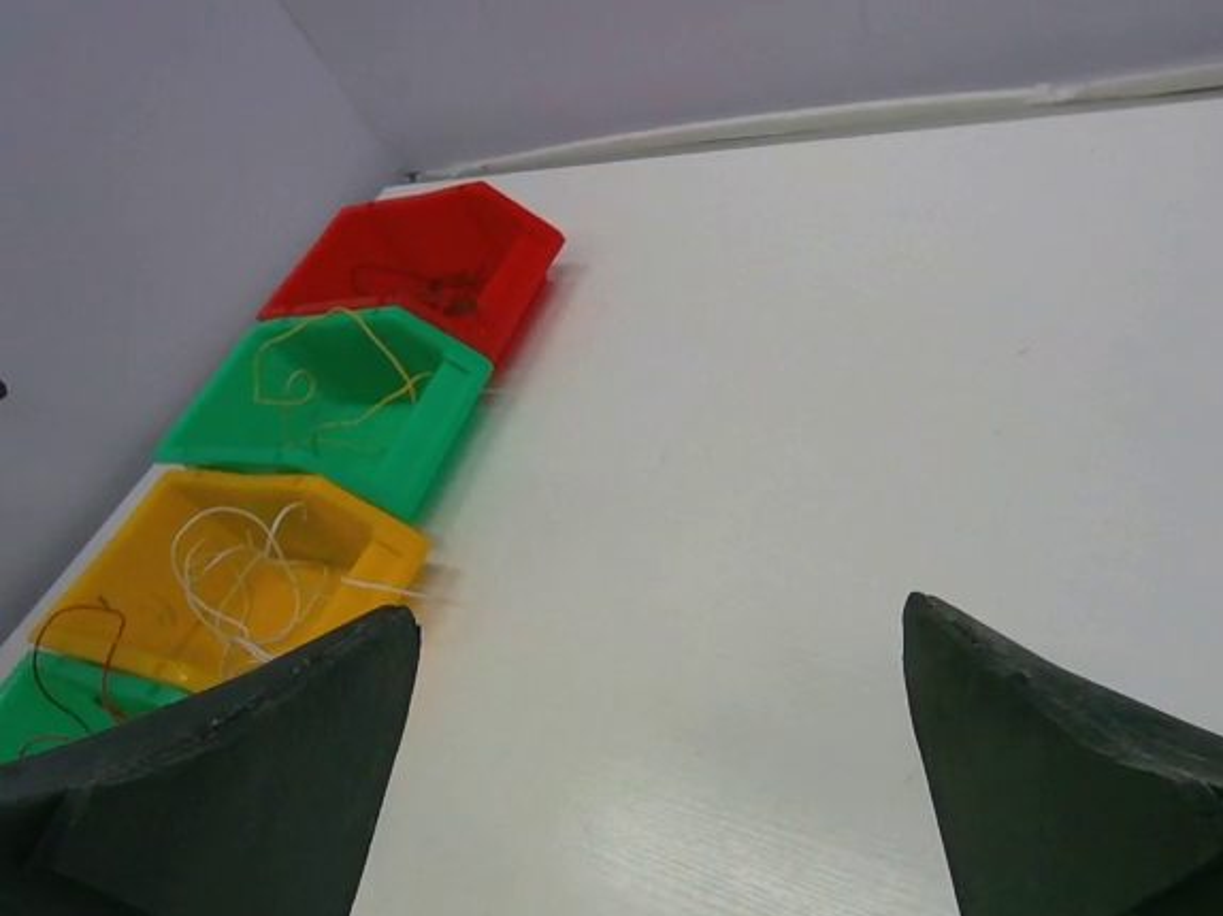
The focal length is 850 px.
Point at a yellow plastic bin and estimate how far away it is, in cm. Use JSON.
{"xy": [282, 554], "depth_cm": 51.2}
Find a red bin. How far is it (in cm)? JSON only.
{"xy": [457, 256], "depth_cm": 61.4}
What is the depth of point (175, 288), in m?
0.70
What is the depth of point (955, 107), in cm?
55.1
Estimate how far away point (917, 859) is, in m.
0.29
